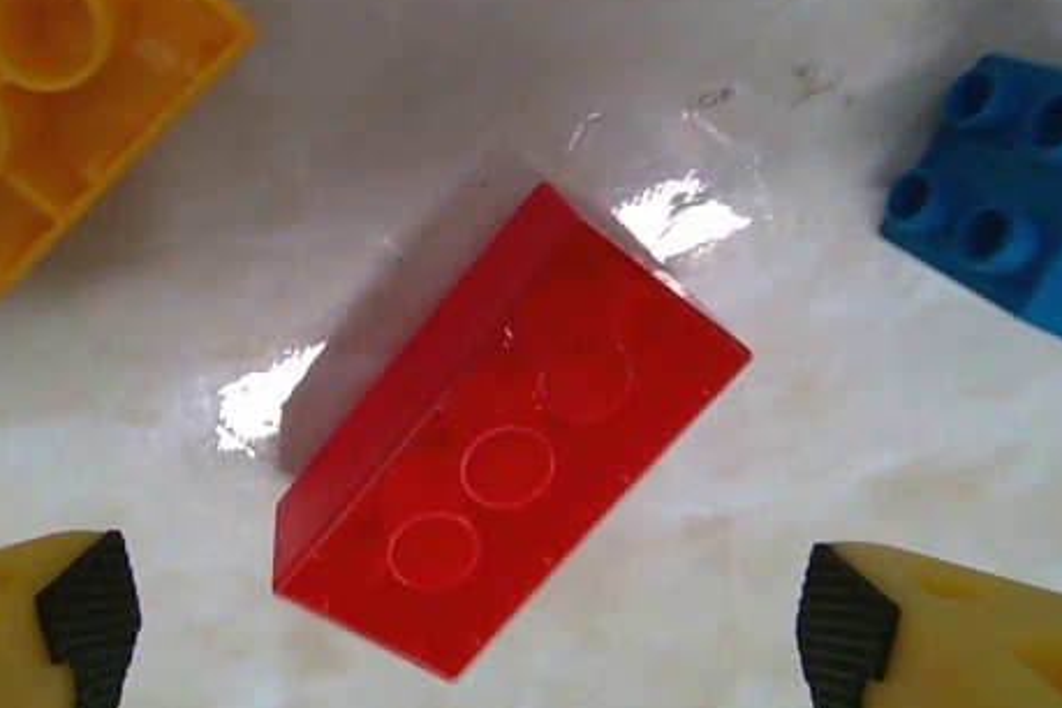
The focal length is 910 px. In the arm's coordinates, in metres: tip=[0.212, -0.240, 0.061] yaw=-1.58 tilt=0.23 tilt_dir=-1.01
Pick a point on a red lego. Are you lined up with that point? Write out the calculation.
Red lego: pixel (556, 371)
Going straight down, the gripper lands at: (430, 452)
Gap right in the picture ~ 0.016 m
Gap up in the picture ~ 0.011 m
Picture right, in the arm's axes = (cos(yaw), sin(yaw)) = (cos(-1.58), sin(-1.58)) = (-0.009, -1.000)
Picture up, in the arm's axes = (-sin(yaw), cos(yaw)) = (1.000, -0.009)
Move = gap right * picture right + gap up * picture up = 0.016 * (-0.009, -1.000) + 0.011 * (1.000, -0.009) = (0.011, -0.016) m
New position = tip + move = (0.212, -0.240) + (0.011, -0.016) = (0.223, -0.256) m
Distance to move = sqrt(0.011**2 + (-0.016)**2) = 0.019 m
Lined up (within 0.02 m)? 0.019 < 0.02, so yes
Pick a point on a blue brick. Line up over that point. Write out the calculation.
Blue brick: pixel (1060, 195)
Going straight down, the gripper lands at: (430, 452)
Gap right in the picture ~ 0.079 m
Gap up in the picture ~ 0.033 m
Picture right, in the arm's axes = (cos(yaw), sin(yaw)) = (cos(-1.58), sin(-1.58)) = (-0.009, -1.000)
Picture up, in the arm's axes = (-sin(yaw), cos(yaw)) = (1.000, -0.009)
Move = gap right * picture right + gap up * picture up = 0.079 * (-0.009, -1.000) + 0.033 * (1.000, -0.009) = (0.032, -0.079) m
New position = tip + move = (0.212, -0.240) + (0.032, -0.079) = (0.244, -0.319) m
Distance to move = sqrt(0.032**2 + (-0.079)**2) = 0.085 m
Already lined up (within 0.02 m)? 0.085 >= 0.02, so no
